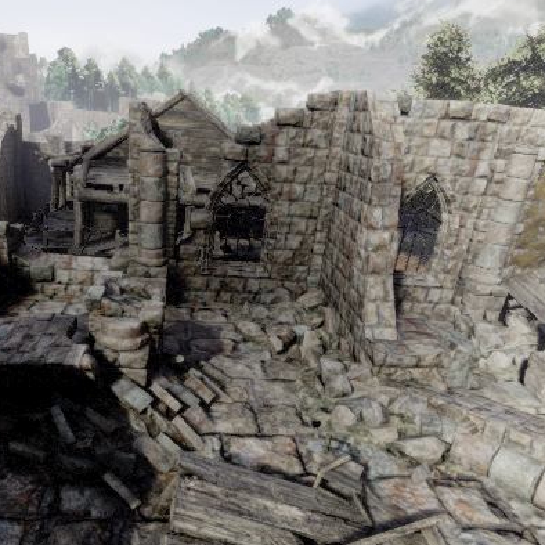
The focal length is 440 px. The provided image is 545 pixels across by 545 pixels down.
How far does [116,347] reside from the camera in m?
7.35

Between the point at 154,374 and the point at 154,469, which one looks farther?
the point at 154,374

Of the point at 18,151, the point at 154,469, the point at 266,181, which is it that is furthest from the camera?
the point at 18,151

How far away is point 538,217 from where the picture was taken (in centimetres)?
1447

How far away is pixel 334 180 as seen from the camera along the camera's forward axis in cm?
1278

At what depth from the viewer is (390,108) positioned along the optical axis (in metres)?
11.0

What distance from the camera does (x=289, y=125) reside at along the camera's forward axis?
12289 mm

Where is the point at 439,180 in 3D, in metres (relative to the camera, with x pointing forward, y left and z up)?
(13.65, -4.56, 2.52)

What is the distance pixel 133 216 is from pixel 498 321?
1098 centimetres

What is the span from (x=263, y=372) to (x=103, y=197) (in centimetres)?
1134

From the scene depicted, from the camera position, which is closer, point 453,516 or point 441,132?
point 453,516

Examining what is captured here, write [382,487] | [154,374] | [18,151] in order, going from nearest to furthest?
[382,487]
[154,374]
[18,151]

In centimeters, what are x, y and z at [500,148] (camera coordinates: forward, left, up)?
(1346, -602, 328)

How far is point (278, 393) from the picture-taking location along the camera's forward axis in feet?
30.0

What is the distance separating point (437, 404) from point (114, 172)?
15.5 m

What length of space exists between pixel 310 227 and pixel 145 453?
8489 millimetres

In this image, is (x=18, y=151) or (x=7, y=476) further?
(x=18, y=151)

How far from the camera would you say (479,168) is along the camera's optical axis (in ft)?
44.9

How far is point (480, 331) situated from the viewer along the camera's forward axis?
497 inches

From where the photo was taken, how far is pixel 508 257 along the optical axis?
14.5 meters

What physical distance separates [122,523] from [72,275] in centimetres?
867

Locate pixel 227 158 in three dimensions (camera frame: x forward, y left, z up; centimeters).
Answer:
(1222, 129, 305)

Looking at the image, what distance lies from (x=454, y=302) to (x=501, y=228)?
97.0 inches
